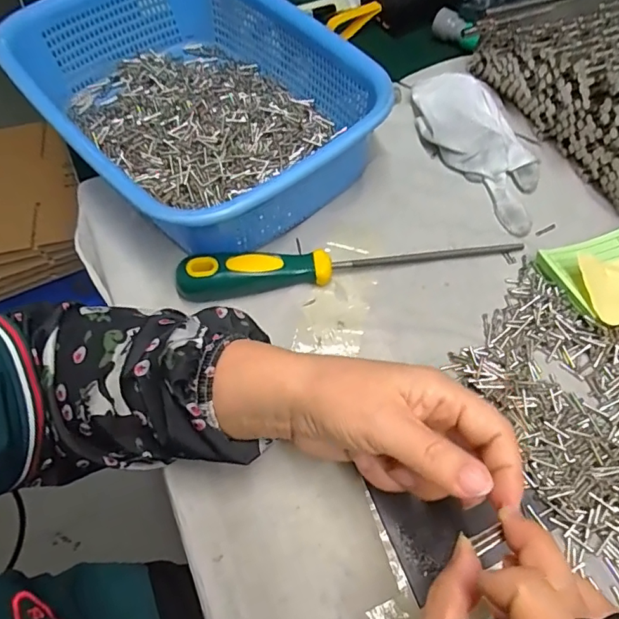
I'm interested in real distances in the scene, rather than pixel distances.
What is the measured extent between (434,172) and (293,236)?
134 mm

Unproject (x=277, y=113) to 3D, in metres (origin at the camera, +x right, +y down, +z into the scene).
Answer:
(-0.026, -0.162, 0.435)

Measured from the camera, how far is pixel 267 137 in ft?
1.383

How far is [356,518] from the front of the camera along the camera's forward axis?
282 millimetres

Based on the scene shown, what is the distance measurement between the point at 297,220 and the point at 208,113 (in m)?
0.127

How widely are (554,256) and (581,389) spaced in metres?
0.098

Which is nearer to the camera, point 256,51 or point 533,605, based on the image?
point 533,605

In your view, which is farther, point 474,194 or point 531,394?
point 474,194

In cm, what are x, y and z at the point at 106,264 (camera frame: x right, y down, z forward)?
(-15.7, -3.4, 40.7)

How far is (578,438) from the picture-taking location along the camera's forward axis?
292 mm

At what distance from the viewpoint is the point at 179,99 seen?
454 mm

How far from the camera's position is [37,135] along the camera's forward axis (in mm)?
860

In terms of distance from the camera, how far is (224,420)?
0.264m

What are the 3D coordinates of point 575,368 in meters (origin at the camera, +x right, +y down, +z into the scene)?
(0.178, 0.040, 0.321)

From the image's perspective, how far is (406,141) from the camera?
442 millimetres

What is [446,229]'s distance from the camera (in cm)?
39.1

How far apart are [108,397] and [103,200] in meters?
0.209

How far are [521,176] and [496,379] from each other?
0.185 meters

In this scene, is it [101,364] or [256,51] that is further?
[256,51]

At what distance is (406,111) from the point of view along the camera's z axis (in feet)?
1.537

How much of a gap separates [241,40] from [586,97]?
0.310 meters

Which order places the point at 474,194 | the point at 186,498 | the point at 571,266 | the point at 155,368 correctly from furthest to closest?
the point at 474,194
the point at 571,266
the point at 186,498
the point at 155,368

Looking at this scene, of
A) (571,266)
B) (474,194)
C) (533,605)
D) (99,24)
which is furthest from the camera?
(99,24)
